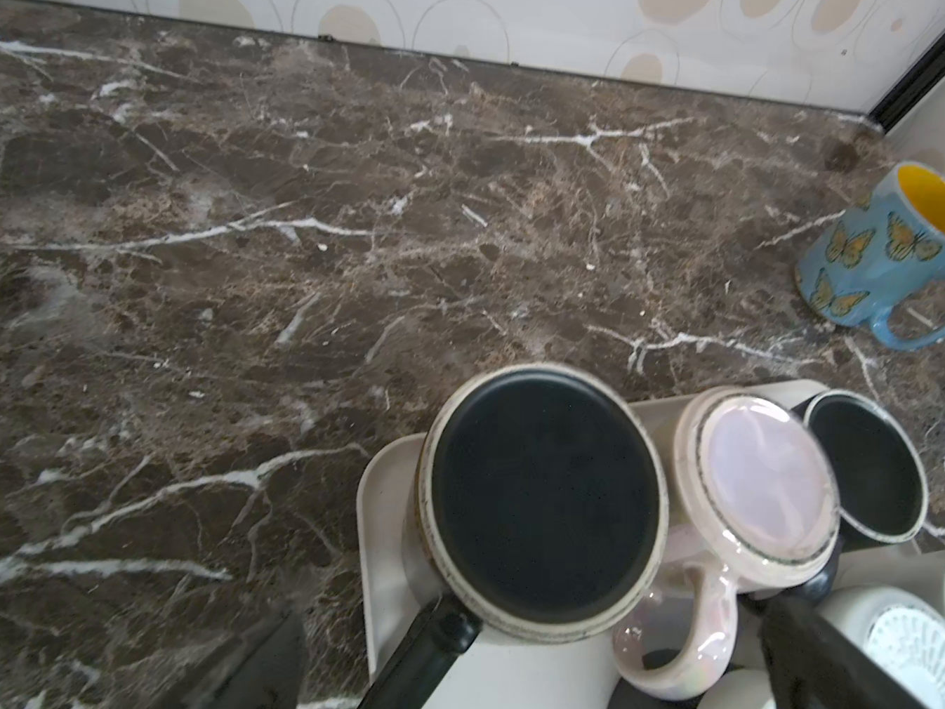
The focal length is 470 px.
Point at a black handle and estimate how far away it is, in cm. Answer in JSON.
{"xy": [441, 631], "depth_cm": 16.6}
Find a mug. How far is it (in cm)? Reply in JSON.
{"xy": [905, 239], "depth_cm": 36.9}
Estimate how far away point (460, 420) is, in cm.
18.3
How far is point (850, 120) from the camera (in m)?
0.657
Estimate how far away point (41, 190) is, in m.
0.296
